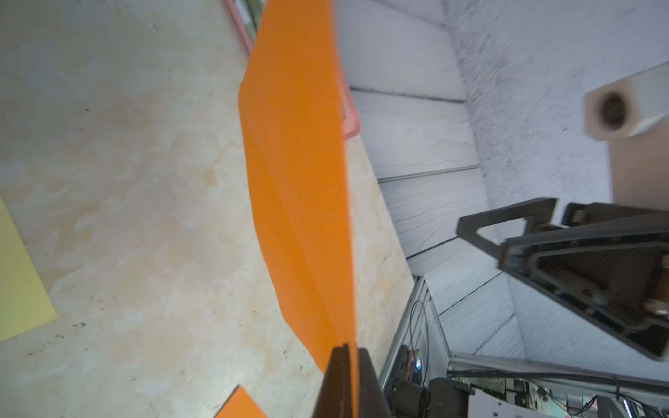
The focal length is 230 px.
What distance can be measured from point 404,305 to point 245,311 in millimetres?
421

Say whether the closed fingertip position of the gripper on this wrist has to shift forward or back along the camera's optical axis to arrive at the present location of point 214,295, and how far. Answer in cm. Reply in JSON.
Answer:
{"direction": "forward", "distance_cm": 15.0}

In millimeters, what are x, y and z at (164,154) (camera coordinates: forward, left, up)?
(227, 173, 59)

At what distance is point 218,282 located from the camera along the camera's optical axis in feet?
0.82

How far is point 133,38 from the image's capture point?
0.726 feet

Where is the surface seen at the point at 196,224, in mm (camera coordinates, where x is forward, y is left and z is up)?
(241, 150, -4)

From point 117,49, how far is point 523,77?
1.853 feet

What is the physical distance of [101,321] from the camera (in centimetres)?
17.9

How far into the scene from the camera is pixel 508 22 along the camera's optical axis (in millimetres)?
389

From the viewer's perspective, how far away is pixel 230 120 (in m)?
0.29

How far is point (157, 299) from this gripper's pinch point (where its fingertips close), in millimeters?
199

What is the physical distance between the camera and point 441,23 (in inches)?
16.89

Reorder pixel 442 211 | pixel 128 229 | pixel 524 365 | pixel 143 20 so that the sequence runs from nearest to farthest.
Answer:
1. pixel 128 229
2. pixel 143 20
3. pixel 442 211
4. pixel 524 365

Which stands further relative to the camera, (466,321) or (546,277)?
(466,321)

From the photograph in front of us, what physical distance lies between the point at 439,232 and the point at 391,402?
37.3cm

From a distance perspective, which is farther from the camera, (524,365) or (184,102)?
(524,365)

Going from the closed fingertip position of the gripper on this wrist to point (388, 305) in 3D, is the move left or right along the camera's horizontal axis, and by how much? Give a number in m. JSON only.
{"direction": "right", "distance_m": 0.103}

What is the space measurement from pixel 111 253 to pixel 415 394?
480 millimetres

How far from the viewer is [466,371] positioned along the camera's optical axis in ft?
2.29

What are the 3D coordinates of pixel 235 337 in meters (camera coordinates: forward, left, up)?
(0.255, 0.117, -0.120)

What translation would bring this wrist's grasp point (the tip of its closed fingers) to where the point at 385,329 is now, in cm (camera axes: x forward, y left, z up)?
(40.5, -9.4, -16.7)

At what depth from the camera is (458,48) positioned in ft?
1.43

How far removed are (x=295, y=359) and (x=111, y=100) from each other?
0.32 metres

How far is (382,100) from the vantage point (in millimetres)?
529

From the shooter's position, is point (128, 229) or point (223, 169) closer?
point (128, 229)

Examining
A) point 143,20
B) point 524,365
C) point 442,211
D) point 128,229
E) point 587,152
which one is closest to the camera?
point 128,229

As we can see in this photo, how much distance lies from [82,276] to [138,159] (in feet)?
0.32
